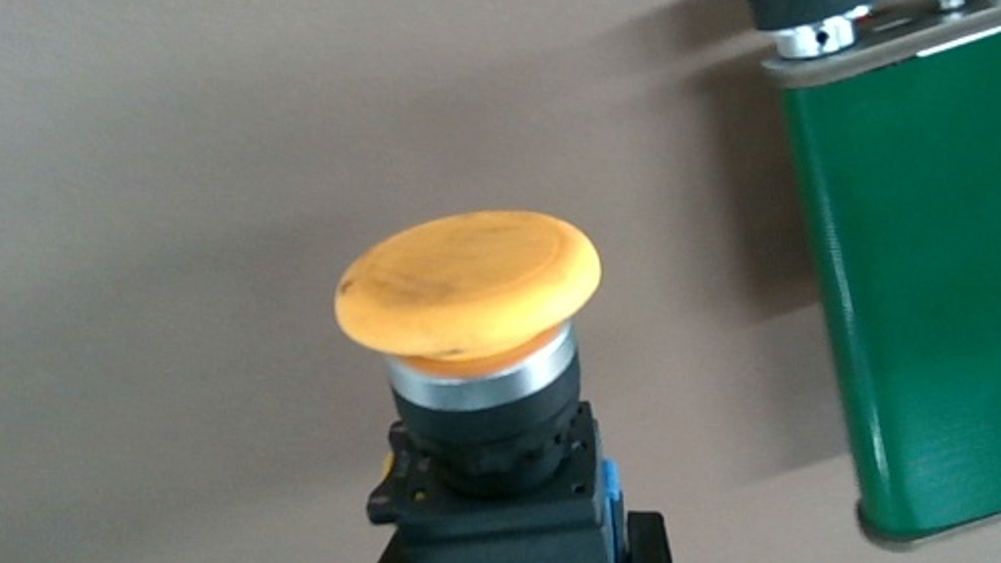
Would a ruler show the yellow button seen at x=469, y=287 as wider than 8 cm?
A. Yes
B. No
Answer: B
what is distance of the yellow button seen at x=469, y=287 to the camera
A. 5.5 cm
B. 10.7 cm
Answer: B
